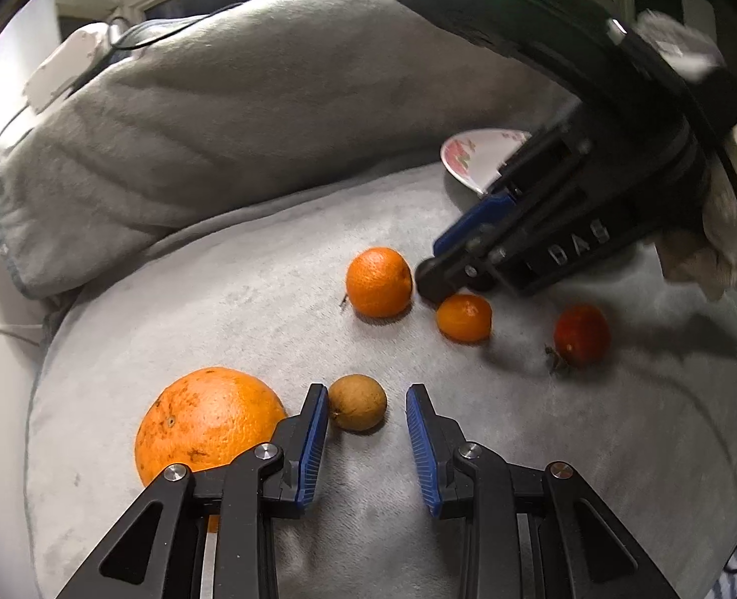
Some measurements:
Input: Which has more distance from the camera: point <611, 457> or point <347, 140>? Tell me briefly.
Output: Point <347, 140> sits farther back.
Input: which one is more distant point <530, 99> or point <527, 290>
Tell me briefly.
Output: I'd go with point <530, 99>.
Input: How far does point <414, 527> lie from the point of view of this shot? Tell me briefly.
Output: Depth: 9.5 centimeters.
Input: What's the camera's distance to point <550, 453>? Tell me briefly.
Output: About 10.4 centimeters.
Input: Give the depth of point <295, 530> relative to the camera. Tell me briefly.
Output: About 9.8 centimeters from the camera.
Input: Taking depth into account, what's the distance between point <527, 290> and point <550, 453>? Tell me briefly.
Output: Around 7.6 centimeters, point to point.
